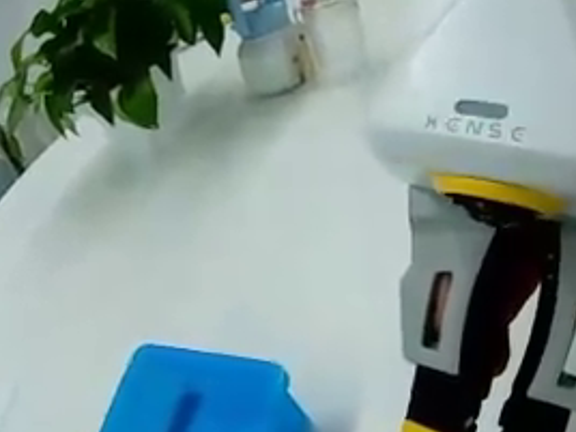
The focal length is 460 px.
| nearer to lens (the spot at <461, 220> / the spot at <84, 338>) | spot at <461, 220> |
| distance between the spot at <84, 338> and the spot at <237, 142> (meters) | 0.313 |
| the spot at <435, 252> distance to camera (meters) | 0.143 |
| more remote of the spot at <308, 82> and the spot at <572, 246> | spot at <308, 82> |
